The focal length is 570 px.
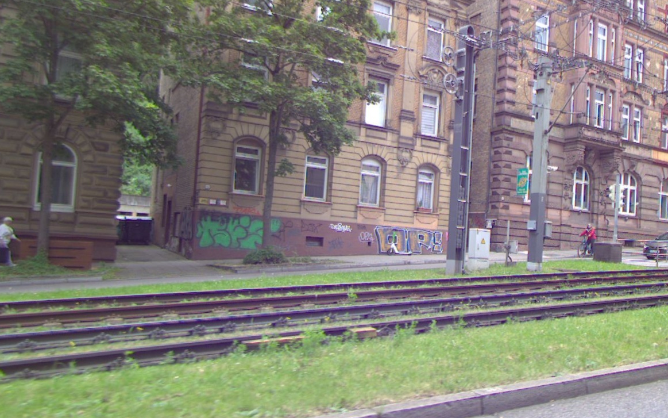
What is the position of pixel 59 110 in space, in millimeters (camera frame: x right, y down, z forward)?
(-9225, -3217, 20709)

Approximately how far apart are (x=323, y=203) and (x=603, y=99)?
59.9 feet

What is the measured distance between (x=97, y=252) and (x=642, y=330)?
18847 mm

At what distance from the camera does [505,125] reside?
29.0m

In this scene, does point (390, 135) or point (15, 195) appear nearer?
point (15, 195)

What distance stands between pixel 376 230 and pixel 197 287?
48.1 ft

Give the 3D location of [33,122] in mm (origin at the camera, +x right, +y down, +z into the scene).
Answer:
(-9899, -2758, 20421)

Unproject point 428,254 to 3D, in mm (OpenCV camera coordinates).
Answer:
(4192, 1915, 24509)

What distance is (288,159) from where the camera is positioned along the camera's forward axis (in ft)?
79.0

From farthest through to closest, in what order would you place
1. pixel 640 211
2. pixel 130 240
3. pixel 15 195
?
pixel 640 211 > pixel 130 240 > pixel 15 195

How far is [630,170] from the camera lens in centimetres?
3393

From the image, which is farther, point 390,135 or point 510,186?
point 510,186

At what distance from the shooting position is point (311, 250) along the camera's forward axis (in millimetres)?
24398

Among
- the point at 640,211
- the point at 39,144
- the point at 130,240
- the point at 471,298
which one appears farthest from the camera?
the point at 640,211

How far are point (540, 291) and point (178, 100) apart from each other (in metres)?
21.3

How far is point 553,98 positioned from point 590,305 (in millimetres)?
24443

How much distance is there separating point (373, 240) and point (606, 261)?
34.2 feet

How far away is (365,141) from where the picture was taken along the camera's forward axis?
25.6 metres

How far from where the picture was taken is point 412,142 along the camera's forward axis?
2659 cm

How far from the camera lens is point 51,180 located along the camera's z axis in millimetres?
20831

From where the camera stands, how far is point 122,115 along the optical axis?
59.2 feet

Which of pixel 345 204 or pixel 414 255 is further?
pixel 345 204

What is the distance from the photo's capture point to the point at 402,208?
2637cm
